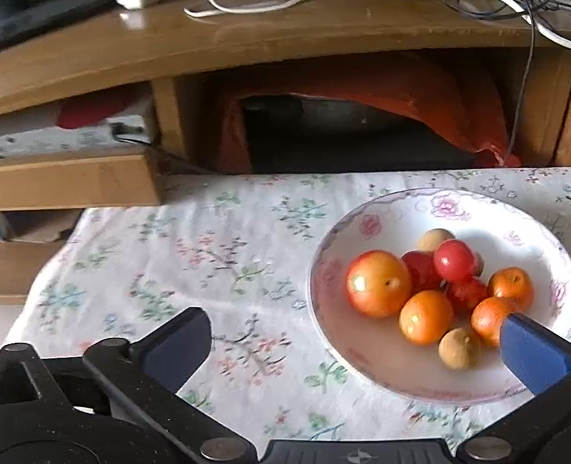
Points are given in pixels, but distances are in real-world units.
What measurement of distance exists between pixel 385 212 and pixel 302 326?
0.108 meters

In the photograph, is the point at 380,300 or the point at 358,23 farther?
the point at 358,23

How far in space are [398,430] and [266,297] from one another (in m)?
0.133

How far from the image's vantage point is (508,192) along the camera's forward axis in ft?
1.205

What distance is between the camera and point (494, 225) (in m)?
0.316

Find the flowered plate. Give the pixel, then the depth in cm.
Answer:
(540,227), 29.0 cm

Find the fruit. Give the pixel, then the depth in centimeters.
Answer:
[438,294], 26.2 centimeters

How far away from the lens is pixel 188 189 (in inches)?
16.76

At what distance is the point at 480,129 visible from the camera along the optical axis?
1.613 ft

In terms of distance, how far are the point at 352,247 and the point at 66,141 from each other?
307 mm

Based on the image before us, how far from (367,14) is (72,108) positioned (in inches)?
12.49

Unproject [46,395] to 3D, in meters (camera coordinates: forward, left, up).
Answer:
(0.074, 0.047, -0.031)

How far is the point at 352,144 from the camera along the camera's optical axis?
1.596ft

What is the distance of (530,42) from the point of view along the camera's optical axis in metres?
0.336

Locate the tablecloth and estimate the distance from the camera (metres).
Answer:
[168, 263], 0.354 metres

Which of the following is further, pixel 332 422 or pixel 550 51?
pixel 550 51

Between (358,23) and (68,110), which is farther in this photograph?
(68,110)

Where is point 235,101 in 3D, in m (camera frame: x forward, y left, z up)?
(0.448, 0.054, 0.133)

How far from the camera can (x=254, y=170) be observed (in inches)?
18.51

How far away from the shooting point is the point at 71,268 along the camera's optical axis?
0.353 metres
